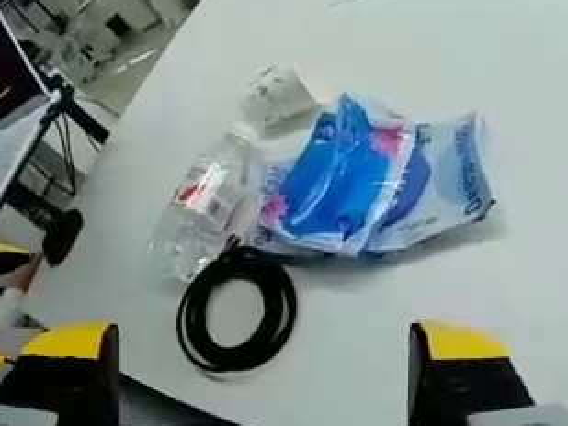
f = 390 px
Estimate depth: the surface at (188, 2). approx. 3401 mm
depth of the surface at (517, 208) approx. 252 mm
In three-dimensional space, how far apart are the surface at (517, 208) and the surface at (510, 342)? approx. 99 mm
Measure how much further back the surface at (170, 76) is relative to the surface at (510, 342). approx. 506 mm
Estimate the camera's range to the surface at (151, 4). approx. 3553 mm
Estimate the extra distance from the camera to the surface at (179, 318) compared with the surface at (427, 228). approx. 67 mm
